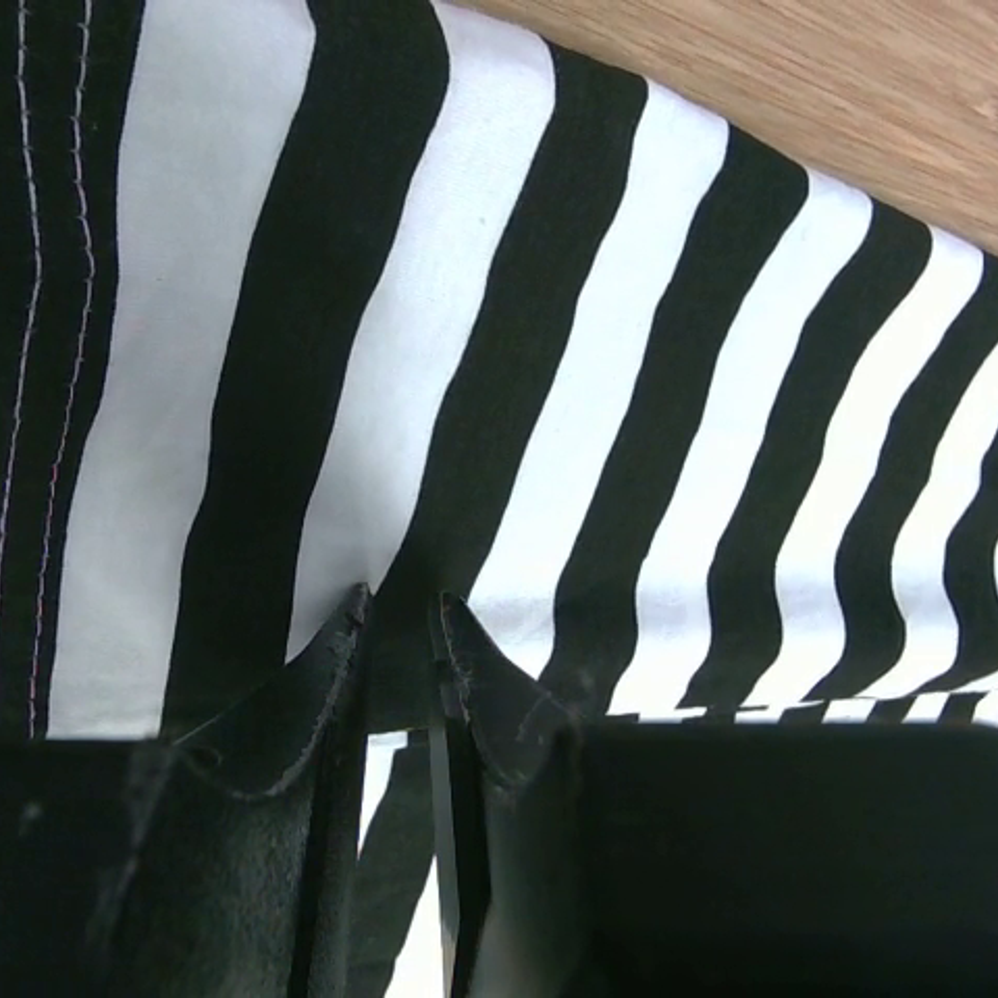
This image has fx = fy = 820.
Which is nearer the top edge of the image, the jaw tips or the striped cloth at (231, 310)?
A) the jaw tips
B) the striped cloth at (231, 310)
B)
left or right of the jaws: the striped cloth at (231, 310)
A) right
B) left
B)
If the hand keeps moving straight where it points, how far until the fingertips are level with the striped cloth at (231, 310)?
14 mm
